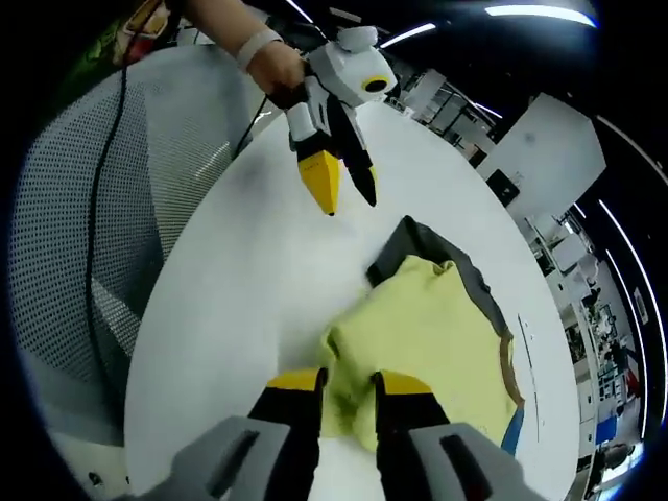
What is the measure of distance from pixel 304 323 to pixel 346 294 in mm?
50

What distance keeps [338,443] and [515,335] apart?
37.9cm

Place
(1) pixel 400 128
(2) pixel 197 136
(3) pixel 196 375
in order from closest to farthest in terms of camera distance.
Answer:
(3) pixel 196 375 → (2) pixel 197 136 → (1) pixel 400 128

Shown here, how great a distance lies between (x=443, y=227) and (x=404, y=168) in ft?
0.631

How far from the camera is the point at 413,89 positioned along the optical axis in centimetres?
382.0

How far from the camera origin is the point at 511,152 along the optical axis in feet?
6.426

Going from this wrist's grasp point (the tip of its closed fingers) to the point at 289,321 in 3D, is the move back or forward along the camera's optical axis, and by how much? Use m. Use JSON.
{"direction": "forward", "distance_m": 0.035}

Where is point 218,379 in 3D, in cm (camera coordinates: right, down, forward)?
(-8.4, 7.4, 11.5)

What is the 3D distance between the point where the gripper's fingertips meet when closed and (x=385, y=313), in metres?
0.057

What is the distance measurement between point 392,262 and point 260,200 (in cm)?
16.4

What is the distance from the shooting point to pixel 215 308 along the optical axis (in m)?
0.141

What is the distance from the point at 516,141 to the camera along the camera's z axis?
1888mm

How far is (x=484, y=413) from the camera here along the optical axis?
0.181m

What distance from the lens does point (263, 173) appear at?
250 millimetres

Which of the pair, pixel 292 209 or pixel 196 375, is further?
pixel 292 209

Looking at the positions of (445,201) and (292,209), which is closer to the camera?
(292,209)

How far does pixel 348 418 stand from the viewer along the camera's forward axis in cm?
13.5

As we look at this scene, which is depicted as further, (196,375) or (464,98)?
(464,98)

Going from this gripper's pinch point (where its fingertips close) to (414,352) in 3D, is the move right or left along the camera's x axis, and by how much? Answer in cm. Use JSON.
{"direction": "right", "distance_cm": 4.9}

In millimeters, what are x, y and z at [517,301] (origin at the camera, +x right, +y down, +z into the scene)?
(400, 79, 397)

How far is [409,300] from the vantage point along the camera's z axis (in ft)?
0.675

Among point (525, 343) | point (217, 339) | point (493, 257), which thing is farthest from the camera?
point (493, 257)

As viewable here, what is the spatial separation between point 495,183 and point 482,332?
2611mm

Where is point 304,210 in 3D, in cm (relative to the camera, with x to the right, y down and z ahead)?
(-4.7, -6.5, 24.1)

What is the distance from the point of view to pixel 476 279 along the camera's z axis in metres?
0.322

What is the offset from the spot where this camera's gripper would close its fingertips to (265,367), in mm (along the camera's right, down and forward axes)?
(-67, 15, 7)

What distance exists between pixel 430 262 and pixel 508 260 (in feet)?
1.435
